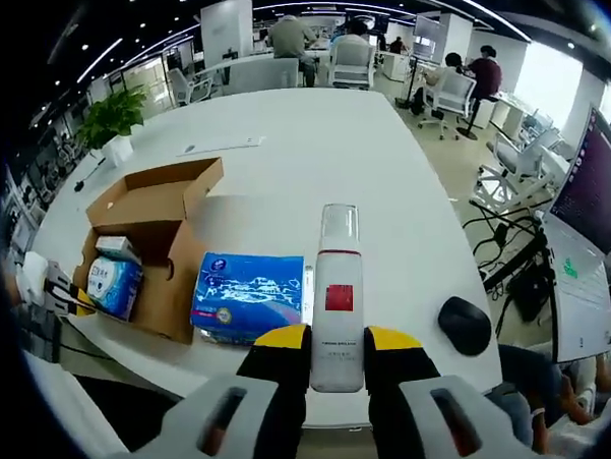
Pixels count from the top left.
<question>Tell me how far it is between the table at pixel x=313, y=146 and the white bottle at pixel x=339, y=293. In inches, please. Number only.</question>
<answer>19.4</answer>
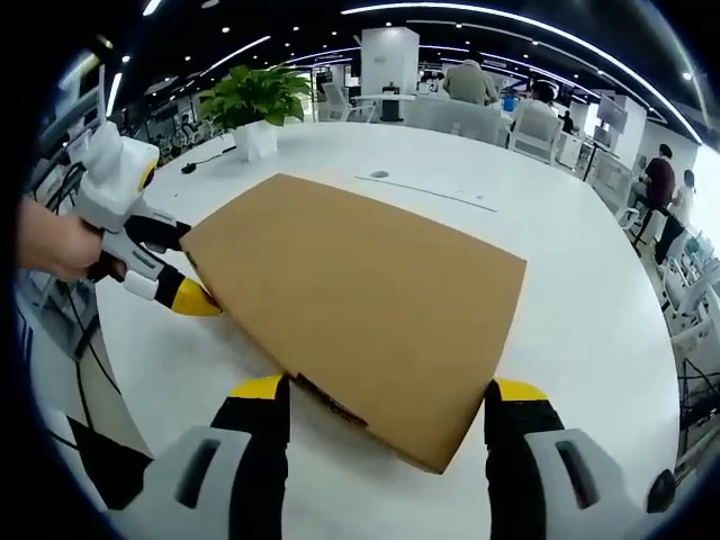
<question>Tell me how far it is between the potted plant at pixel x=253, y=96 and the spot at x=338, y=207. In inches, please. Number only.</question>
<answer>23.9</answer>
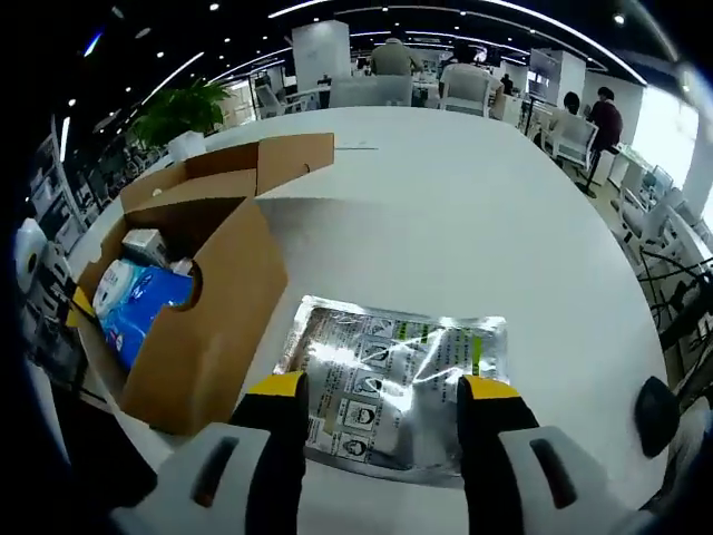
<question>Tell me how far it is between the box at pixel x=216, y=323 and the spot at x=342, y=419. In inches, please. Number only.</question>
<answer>3.8</answer>
